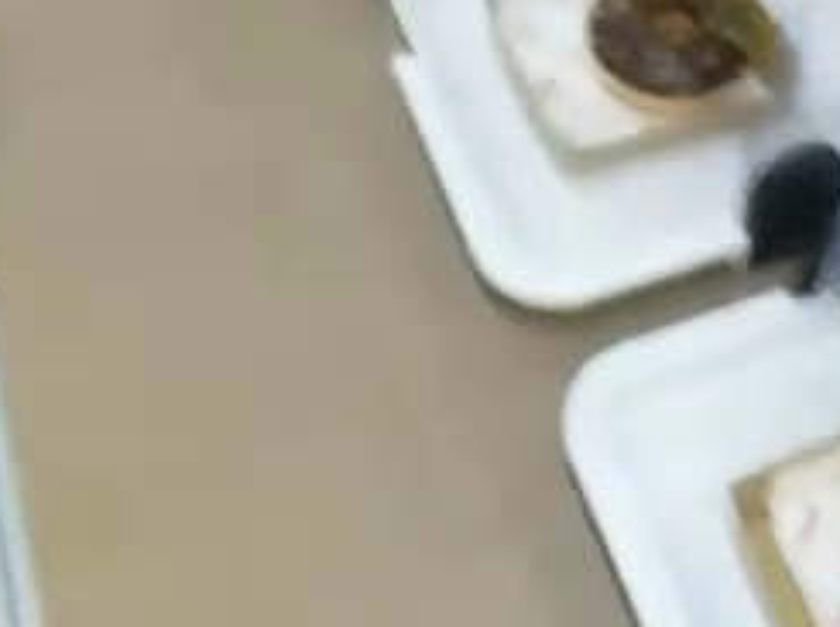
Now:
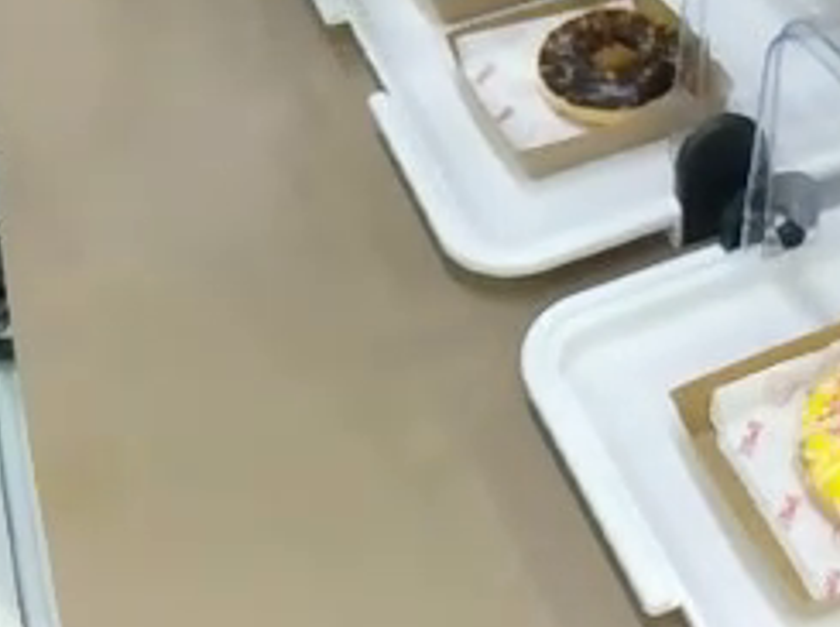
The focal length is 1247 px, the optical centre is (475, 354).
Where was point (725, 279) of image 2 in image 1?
[791, 329]
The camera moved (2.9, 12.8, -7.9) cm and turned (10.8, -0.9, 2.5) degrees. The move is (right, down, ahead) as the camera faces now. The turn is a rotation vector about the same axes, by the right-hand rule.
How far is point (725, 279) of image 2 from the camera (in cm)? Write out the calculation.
Match in image 1: (791, 329)
Lens distortion: small
Corrected for the turn = (791, 329) rotated by (-10.8, 0.9, -2.5) degrees = (820, 552)
Shift in y = 552 − 279 = 273 px
Pixels from centre = 552 − 354 = 198 px
Depth = (focal length × move down − pixels from centre × move ahead) / shift = (1247 × 12.8 − 198 × (-7.9)) / 273 = (15961.6 − (-1564.2)) / 273 = 17525.8 / 273 = 64.2 cm
